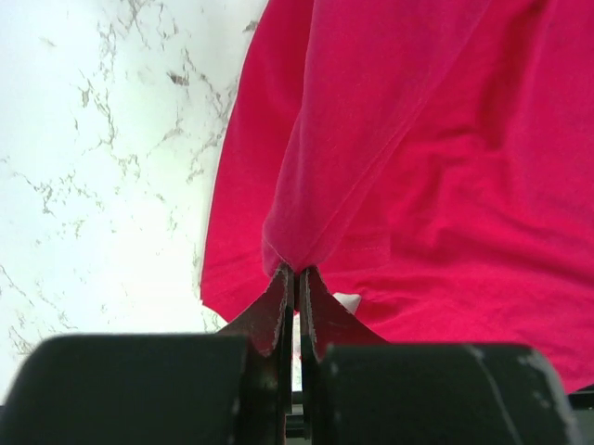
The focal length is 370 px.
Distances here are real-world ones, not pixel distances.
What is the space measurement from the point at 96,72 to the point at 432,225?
10.63 inches

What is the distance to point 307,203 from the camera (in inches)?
6.49

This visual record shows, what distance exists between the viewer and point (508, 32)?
0.767 ft

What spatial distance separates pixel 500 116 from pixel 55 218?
349 mm

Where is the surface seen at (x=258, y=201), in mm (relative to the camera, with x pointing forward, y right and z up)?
(278, -33, 17)

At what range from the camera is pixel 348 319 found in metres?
0.086

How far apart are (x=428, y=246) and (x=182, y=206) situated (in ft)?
0.641

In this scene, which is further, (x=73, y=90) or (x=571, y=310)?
(x=571, y=310)

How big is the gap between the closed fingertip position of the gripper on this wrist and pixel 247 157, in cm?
14.1

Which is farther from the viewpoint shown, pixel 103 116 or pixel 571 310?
pixel 571 310

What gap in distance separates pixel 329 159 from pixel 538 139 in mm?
176

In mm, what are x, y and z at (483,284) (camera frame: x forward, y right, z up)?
(294, 147, -49)

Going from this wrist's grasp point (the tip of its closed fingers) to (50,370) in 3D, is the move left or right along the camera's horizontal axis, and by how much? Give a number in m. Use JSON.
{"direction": "left", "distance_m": 0.021}

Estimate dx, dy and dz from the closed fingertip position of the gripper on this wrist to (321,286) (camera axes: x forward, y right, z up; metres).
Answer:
(-0.039, 0.008, -0.001)

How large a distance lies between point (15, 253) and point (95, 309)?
0.079m

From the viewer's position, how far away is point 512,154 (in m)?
0.259

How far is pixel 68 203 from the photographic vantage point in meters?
0.288

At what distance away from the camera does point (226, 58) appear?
0.248 metres

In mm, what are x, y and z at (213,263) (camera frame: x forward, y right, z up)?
(296, -72, -33)

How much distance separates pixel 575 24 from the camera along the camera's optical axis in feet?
0.758

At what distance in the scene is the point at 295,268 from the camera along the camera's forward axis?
0.429ft

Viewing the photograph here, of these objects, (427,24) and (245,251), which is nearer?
(427,24)

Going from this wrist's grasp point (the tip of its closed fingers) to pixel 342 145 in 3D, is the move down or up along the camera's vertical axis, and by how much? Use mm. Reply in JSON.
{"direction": "up", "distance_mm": 58}

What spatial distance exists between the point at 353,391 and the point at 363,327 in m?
0.049

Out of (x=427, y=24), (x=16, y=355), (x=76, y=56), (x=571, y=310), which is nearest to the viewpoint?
(x=427, y=24)

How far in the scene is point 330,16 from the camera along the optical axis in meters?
0.200

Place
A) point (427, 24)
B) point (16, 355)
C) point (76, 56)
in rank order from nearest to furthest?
point (427, 24) < point (76, 56) < point (16, 355)
